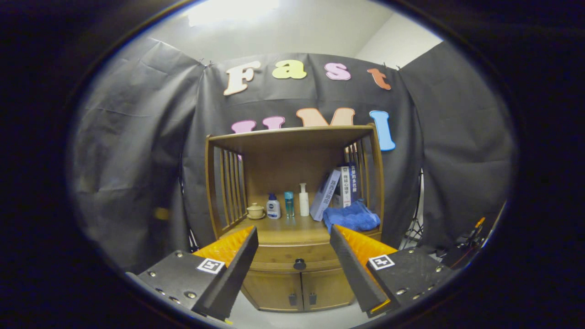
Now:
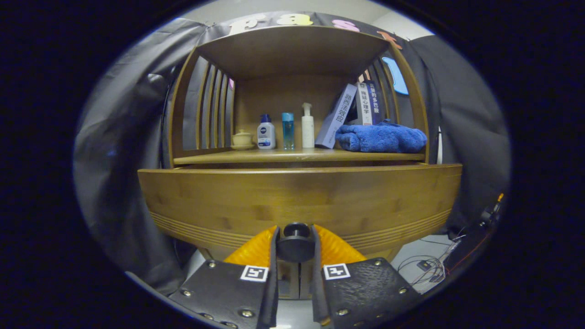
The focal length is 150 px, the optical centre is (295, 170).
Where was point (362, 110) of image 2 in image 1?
[343, 191]
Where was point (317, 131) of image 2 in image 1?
[311, 204]
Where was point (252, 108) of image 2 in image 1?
[258, 180]
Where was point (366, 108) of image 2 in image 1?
[346, 190]
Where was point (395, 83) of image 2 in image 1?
[379, 141]
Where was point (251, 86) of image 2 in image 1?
[256, 160]
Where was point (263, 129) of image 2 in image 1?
[271, 205]
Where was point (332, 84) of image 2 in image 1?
[322, 159]
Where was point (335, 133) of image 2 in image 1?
[322, 213]
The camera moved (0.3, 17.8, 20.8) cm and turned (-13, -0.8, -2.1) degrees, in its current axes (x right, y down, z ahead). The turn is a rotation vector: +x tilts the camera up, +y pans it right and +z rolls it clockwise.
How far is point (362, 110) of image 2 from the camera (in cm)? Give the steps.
Match in image 1: (343, 191)
Lens distortion: too large to triangulate
Estimated depth ≈ 38.2 cm
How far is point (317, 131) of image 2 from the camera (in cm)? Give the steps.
Match in image 1: (311, 204)
Lens distortion: too large to triangulate
Estimated depth ≈ 56.0 cm
